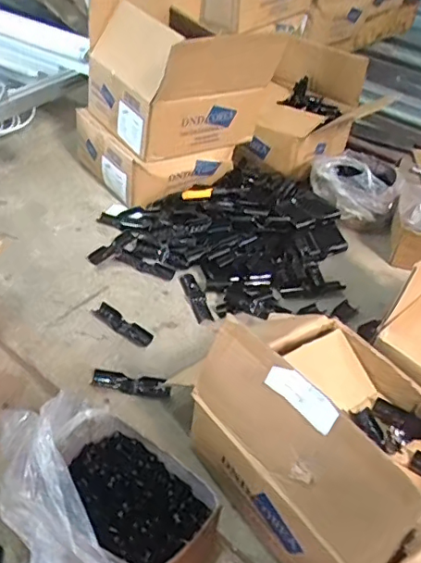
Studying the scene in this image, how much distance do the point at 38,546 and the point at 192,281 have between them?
1.914 ft

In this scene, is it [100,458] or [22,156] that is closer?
[100,458]

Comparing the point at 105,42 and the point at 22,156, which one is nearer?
the point at 105,42

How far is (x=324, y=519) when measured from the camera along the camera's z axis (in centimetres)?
59.6

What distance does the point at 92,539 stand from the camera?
0.601m

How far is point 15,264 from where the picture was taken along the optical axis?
1.041 meters

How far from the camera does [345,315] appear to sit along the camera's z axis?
1.101m

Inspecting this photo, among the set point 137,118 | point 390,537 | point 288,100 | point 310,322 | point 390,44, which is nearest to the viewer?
point 390,537

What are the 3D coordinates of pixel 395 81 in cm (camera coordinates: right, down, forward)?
(63.7, -69.0, 193.0)

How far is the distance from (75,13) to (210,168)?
94.3 centimetres

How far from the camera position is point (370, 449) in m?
0.555

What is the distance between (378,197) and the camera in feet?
4.141

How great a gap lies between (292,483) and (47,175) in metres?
0.971

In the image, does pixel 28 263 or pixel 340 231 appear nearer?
pixel 28 263

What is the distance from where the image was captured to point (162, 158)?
1.186 meters

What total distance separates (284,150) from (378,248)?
0.336m

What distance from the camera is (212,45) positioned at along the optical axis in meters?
1.212

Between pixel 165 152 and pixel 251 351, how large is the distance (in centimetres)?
66.6

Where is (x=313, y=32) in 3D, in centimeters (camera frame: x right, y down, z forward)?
(31.5, -76.4, 171.8)

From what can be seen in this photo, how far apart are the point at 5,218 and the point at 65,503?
2.443 feet

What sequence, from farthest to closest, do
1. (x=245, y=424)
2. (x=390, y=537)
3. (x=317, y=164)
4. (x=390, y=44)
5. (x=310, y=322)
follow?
(x=390, y=44), (x=317, y=164), (x=310, y=322), (x=245, y=424), (x=390, y=537)

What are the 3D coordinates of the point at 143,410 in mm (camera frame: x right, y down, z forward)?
(-107, 207, 867)

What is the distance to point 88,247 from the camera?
1.126m
